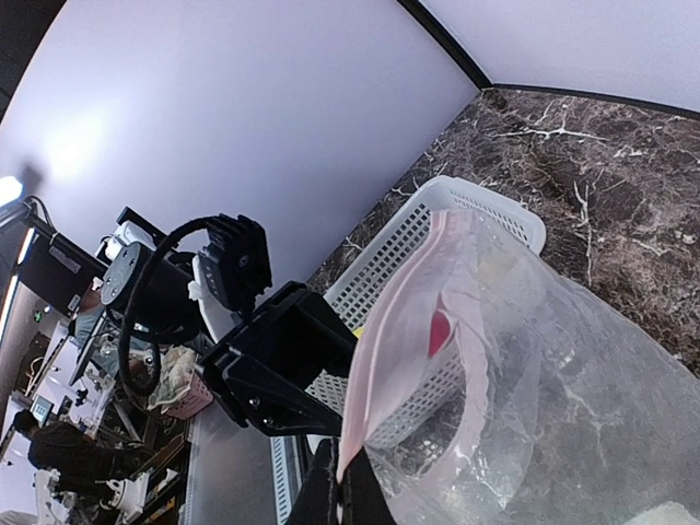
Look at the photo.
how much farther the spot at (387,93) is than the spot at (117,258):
556 mm
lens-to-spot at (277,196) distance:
885 mm
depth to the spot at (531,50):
567 mm
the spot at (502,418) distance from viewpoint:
272 mm
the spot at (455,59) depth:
809 mm
